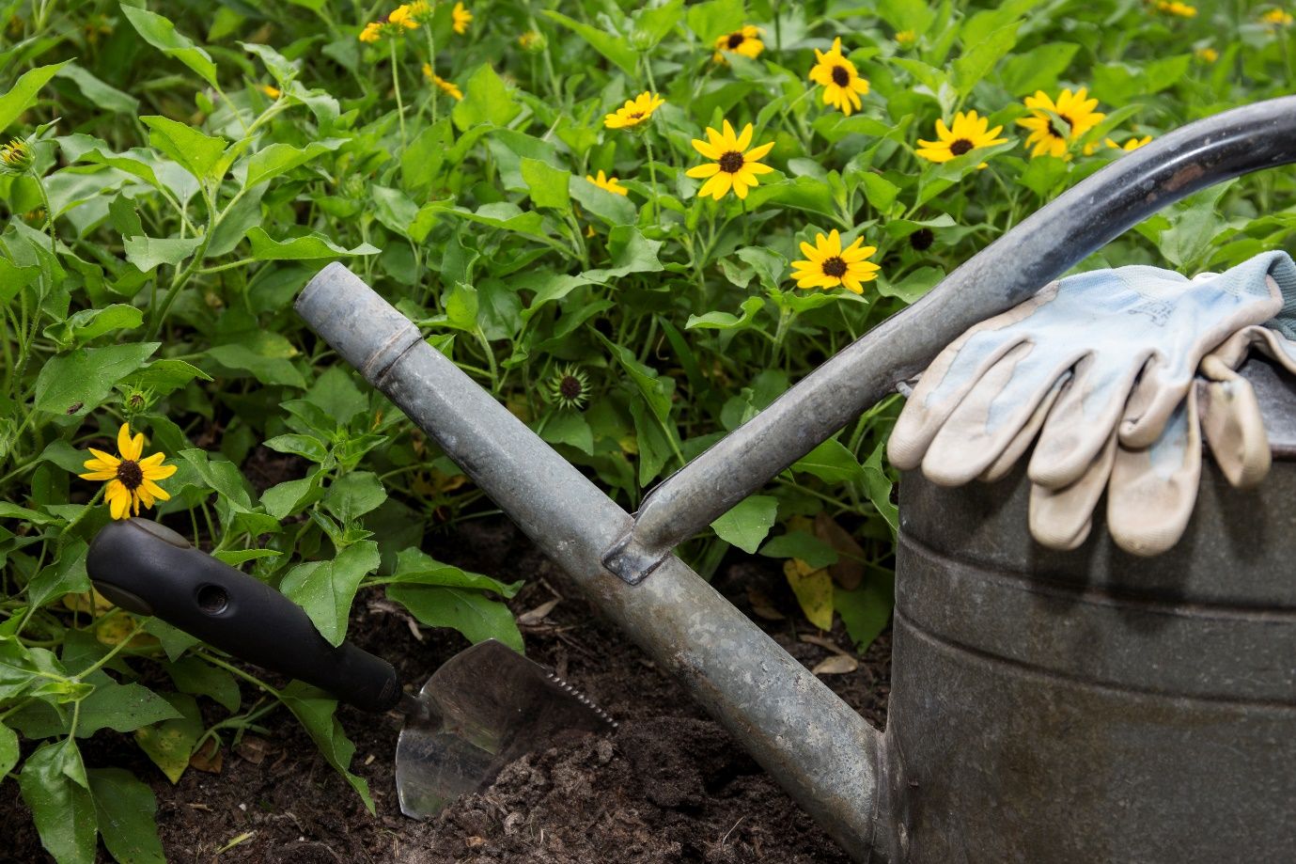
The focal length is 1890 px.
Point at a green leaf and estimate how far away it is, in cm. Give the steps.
Location: (459, 612)
Endpoints: (388, 588), (522, 635)
Size in the image = √((522 − 388)² + (635 − 588)²) = 142 px
True size ≈ 6.4 cm
Depth = focal length × true size / size in the image = 1890 × 6.4 / 142 = 85.2 cm
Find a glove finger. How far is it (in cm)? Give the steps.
Location: (956, 379)
Endpoints: (886, 457), (1053, 283)
Size in the image = √((1053 − 886)² + (457 − 283)²) = 241 px
True size ≈ 8.6 cm
Depth = focal length × true size / size in the image = 1890 × 8.6 / 241 = 67.4 cm
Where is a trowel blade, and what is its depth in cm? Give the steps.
Location: (482, 723)
Endpoints: (397, 775), (563, 682)
Size in the image = √((563 − 397)² + (775 − 682)²) = 190 px
True size ≈ 8.6 cm
Depth = focal length × true size / size in the image = 1890 × 8.6 / 190 = 85.5 cm
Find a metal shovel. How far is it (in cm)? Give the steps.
Location: (288, 644)
Endpoints: (89, 550), (607, 730)
Size in the image = √((607 − 89)² + (730 − 550)²) = 548 px
True size ≈ 23.5 cm
Depth = focal length × true size / size in the image = 1890 × 23.5 / 548 = 81.0 cm
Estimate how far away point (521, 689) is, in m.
0.854
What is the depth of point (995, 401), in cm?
65.3
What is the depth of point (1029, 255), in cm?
67.7
